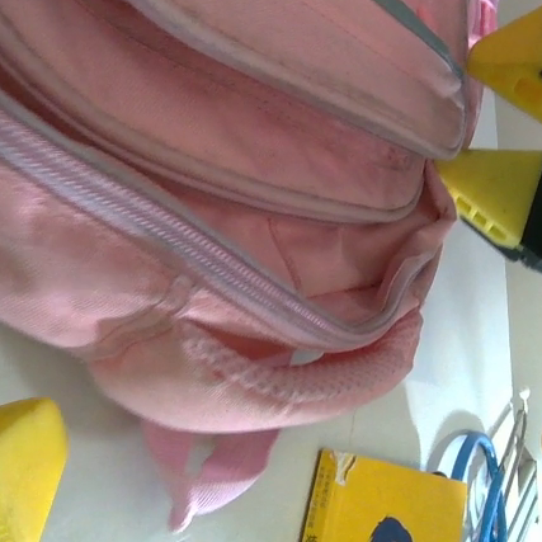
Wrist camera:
Question: Which side would I find the yellow book near (366, 500) on relative to my fingers, left or right?
Answer: Right.

Question: Ignoring left-right and up-down, how far ahead of the fingers along the approach axis is the yellow book near (366, 500)?
Answer: ~3.9 in.

Question: In the gripper frame, how far must I translate up or down so I'm aligned with the yellow book near (366, 500)?
Answer: Down 6.5 in.

